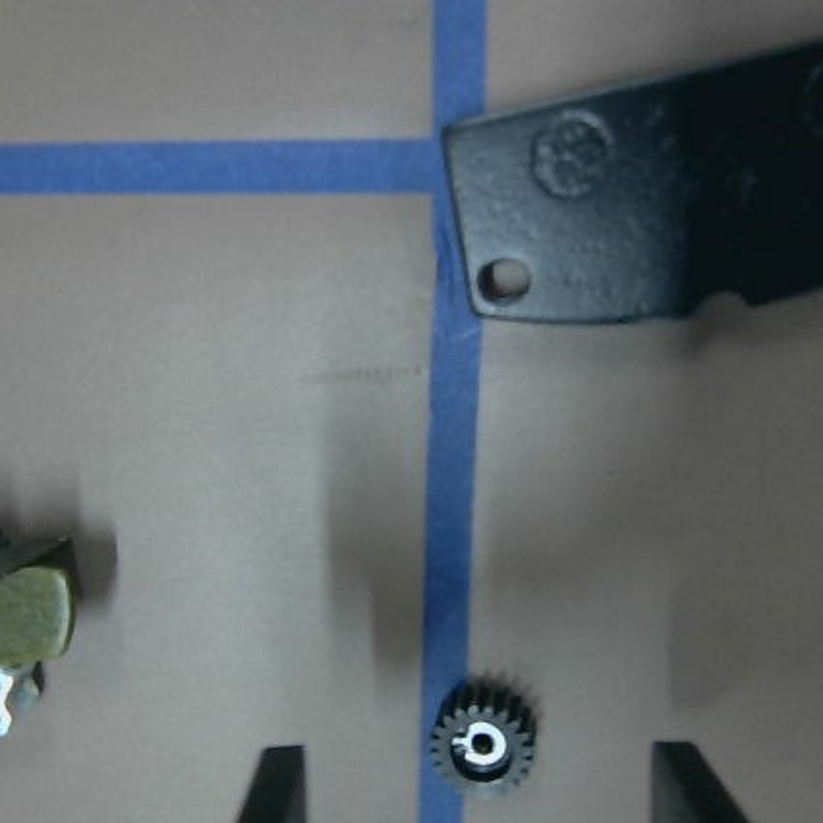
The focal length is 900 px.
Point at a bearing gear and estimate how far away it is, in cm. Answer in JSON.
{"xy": [485, 725], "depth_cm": 18.7}
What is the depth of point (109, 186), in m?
0.184
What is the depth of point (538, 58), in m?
0.166
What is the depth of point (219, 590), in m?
0.199
